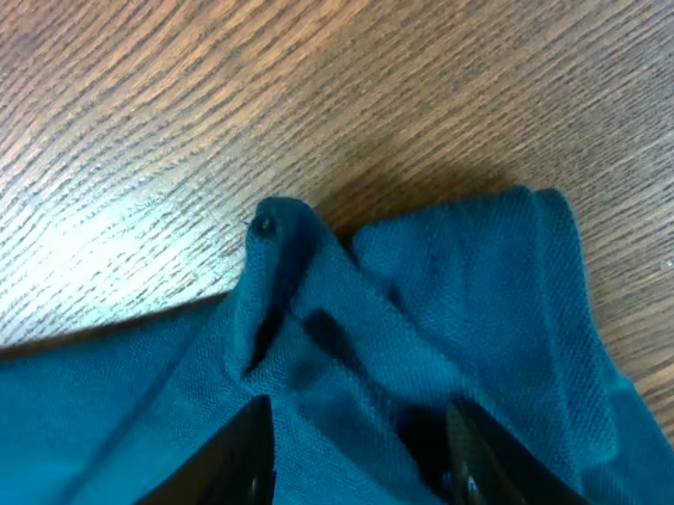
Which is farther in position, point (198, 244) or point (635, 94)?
point (198, 244)

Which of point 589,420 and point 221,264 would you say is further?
point 221,264

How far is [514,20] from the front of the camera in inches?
3.89

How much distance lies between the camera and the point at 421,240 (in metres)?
0.104

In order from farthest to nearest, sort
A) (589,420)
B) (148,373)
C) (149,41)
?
(148,373)
(149,41)
(589,420)

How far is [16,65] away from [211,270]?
2.92 inches

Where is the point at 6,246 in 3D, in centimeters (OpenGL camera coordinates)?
(-10.0, 0.2, -14.6)

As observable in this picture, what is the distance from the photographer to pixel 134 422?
14.0 cm

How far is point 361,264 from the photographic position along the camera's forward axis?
0.110 metres

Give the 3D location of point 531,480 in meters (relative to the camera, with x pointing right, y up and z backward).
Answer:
(0.026, -0.030, -0.059)

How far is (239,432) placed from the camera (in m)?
0.075

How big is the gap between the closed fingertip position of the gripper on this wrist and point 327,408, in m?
0.017

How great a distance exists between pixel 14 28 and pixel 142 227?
0.194 feet

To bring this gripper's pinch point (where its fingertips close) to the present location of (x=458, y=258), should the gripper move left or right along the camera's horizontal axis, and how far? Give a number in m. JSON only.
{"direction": "right", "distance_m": 0.020}

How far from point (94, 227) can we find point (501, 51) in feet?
0.395

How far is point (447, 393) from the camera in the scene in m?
0.102

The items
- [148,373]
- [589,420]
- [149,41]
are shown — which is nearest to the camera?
[589,420]

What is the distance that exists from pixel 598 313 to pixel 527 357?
33 mm

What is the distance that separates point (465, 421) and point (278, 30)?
9.6 centimetres

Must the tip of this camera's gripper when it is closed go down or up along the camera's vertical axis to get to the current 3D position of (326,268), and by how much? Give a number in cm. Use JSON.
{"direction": "up", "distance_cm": 3.1}

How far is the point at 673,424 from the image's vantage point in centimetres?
12.0

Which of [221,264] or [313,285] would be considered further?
[221,264]

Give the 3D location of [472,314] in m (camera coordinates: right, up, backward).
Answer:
(0.031, -0.014, -0.101)

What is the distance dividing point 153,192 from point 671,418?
0.516 feet

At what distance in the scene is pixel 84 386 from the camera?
5.65 inches

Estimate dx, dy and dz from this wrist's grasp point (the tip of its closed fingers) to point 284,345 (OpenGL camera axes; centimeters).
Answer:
(-2.0, 1.2, -1.9)

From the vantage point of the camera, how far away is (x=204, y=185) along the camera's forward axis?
0.126 m
